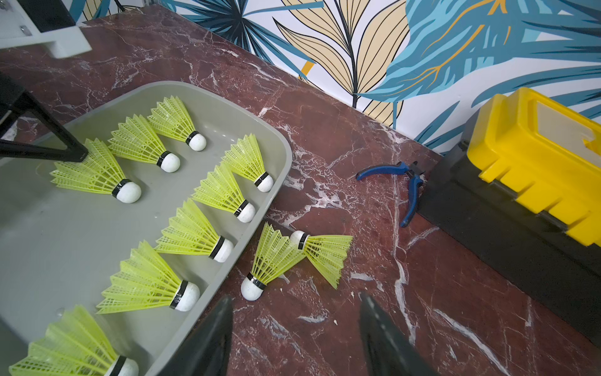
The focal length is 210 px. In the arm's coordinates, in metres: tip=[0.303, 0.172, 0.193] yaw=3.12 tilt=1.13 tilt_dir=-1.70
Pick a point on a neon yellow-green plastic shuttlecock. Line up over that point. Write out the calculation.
Neon yellow-green plastic shuttlecock: at (74, 350)
Going straight down, the gripper lands at: (261, 338)
Offset right in the picture ≈ -0.153 m
Offset up in the picture ≈ -0.013 m
Picture right, in the arm's axes = (cos(yaw), sin(yaw)) = (cos(3.12), sin(3.12)) = (-1.000, 0.022)
Picture up, in the arm's axes = (-sin(yaw), cos(yaw)) = (-0.022, -1.000)
Move = offset right · picture right + offset up · picture up = -0.153 · (-1.000, 0.022) + (-0.013) · (-0.022, -1.000) = (0.153, 0.010) m
Goal = tip + move = (0.303, 0.172) + (0.153, 0.010) = (0.456, 0.182) m
Distance to move = √(0.153² + 0.010²) = 0.153 m
Lined up already (within 0.02 m)? 0.153 ≥ 0.02, so no
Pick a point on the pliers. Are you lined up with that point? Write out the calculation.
Pliers: at (399, 169)
Going straight down, the gripper lands at: (261, 338)
Offset right in the picture ≈ 0.231 m
Offset up in the picture ≈ 0.250 m
Picture right, in the arm's axes = (cos(yaw), sin(yaw)) = (cos(3.12), sin(3.12)) = (-1.000, 0.022)
Picture up, in the arm's axes = (-sin(yaw), cos(yaw)) = (-0.022, -1.000)
Move = offset right · picture right + offset up · picture up = 0.231 · (-1.000, 0.022) + 0.250 · (-0.022, -1.000) = (-0.237, -0.245) m
Goal = tip + move = (0.303, 0.172) + (-0.237, -0.245) = (0.066, -0.073) m
Distance to move = √((-0.237)² + (-0.245)²) = 0.341 m
Lined up (within 0.02 m)? 0.341 ≥ 0.02, so no
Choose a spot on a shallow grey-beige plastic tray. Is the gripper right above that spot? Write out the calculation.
Shallow grey-beige plastic tray: at (69, 234)
Going straight down, the gripper lands at: (261, 338)
Offset right in the picture ≈ -0.236 m
Offset up in the picture ≈ 0.090 m
Picture right, in the arm's axes = (cos(yaw), sin(yaw)) = (cos(3.12), sin(3.12)) = (-1.000, 0.022)
Picture up, in the arm's axes = (-sin(yaw), cos(yaw)) = (-0.022, -1.000)
Move = offset right · picture right + offset up · picture up = -0.236 · (-1.000, 0.022) + 0.090 · (-0.022, -1.000) = (0.234, -0.095) m
Goal = tip + move = (0.303, 0.172) + (0.234, -0.095) = (0.537, 0.077) m
Distance to move = √(0.234² + (-0.095)²) = 0.253 m
Lined up (within 0.02 m)? 0.253 ≥ 0.02, so no
